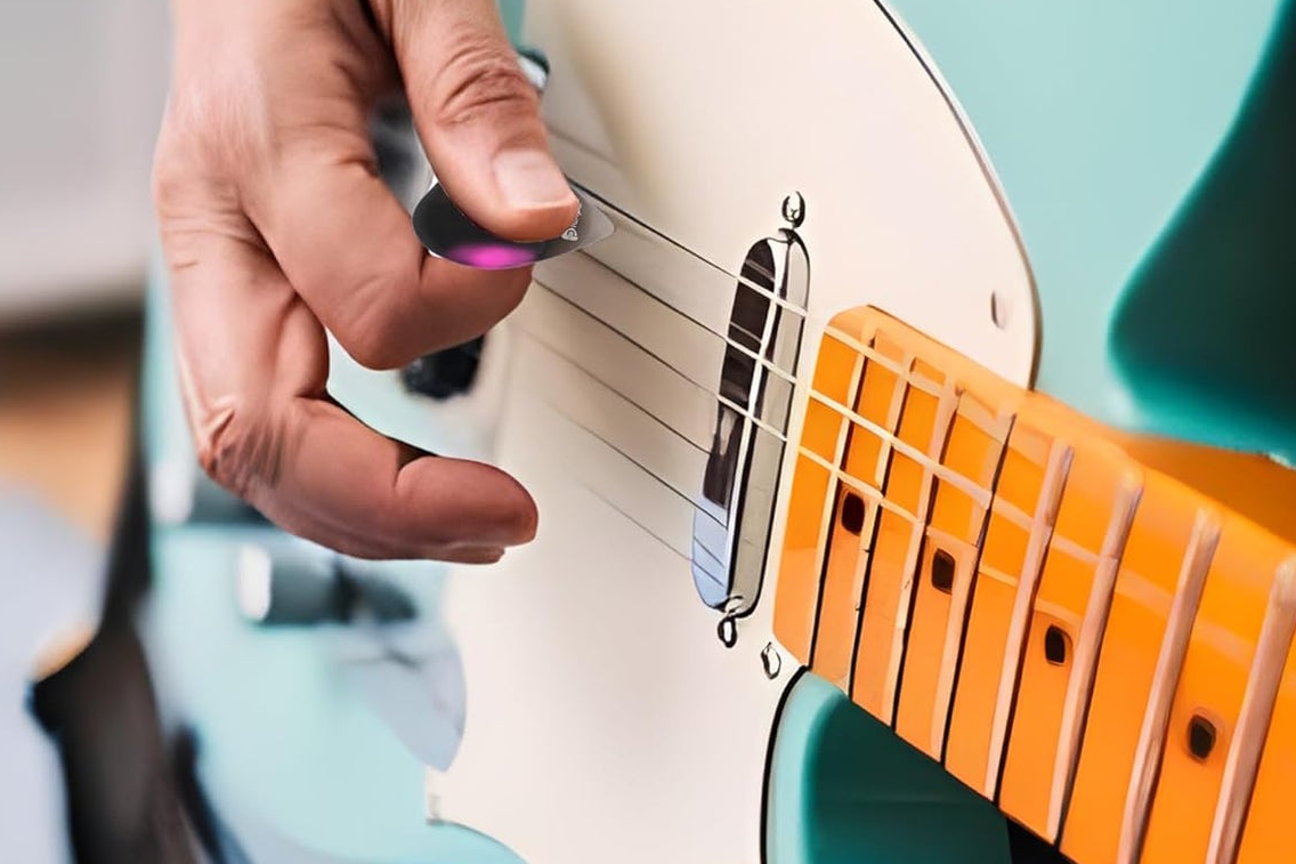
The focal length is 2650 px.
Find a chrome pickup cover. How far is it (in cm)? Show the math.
Location: (751, 426)
Opposite edges: (721, 610), (780, 231)
Size in pixels = sqrt((780 - 721)^2 + (610 - 231)^2) = 384 px
Real size: about 7.6 cm
Distance from the camera = focal length * real size / size in pixels = 2650 * 7.6 / 384 = 52.4 cm
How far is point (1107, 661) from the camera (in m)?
0.441
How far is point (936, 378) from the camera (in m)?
0.473
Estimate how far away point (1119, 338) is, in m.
0.451
